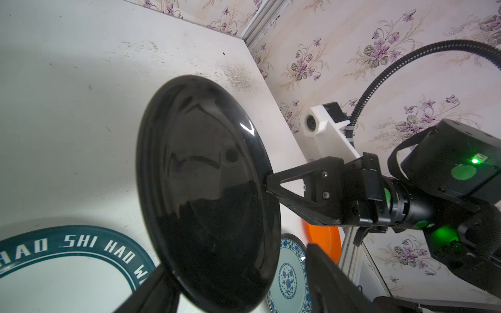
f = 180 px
- Which way to the lettered plate at (75, 268) from the tool tip, left or right?
1: right
2: left
- 2
- How far away from the viewer does the lettered plate at (75, 268) sit?
1: 97 millimetres
2: 170 millimetres
- 2
